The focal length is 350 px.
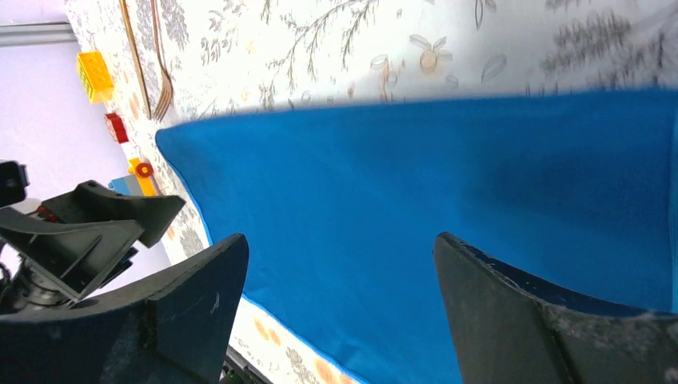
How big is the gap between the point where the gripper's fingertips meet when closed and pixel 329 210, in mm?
97

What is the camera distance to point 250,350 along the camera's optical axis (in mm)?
558

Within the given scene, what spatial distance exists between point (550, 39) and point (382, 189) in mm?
107

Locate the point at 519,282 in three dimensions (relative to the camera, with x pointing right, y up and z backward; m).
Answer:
(0.045, -0.022, -0.087)

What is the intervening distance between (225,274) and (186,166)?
1.219 feet

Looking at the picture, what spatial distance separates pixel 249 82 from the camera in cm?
26.6

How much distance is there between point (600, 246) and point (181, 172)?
1.542 ft

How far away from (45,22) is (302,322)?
2.687 feet

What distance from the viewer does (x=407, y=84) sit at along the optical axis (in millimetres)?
162

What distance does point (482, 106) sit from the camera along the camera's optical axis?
138mm

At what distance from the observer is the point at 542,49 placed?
0.12 metres

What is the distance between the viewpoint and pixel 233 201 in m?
0.38

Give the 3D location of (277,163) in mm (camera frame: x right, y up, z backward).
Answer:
(-52, 26, -276)

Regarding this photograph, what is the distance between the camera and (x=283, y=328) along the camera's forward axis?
40.4 cm

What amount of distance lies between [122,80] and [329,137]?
508 mm

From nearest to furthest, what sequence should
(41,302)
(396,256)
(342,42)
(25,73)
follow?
(342,42)
(396,256)
(41,302)
(25,73)

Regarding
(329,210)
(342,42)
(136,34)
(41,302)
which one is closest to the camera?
(342,42)

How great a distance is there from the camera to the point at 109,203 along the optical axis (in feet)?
1.22

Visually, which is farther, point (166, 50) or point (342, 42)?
point (166, 50)

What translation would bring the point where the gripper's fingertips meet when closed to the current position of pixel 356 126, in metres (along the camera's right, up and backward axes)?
(0.009, 0.058, -0.046)

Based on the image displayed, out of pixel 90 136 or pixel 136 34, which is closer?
pixel 136 34

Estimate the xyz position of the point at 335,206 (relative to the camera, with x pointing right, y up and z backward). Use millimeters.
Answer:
(-5, -7, -238)

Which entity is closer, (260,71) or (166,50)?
(260,71)

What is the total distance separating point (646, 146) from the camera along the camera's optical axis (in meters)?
0.10

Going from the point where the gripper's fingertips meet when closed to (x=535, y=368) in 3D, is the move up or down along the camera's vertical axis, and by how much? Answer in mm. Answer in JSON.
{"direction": "down", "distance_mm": 17}

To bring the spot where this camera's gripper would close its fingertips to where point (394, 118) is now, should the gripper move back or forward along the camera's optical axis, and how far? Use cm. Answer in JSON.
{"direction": "forward", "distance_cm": 2.4}

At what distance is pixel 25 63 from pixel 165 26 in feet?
1.95
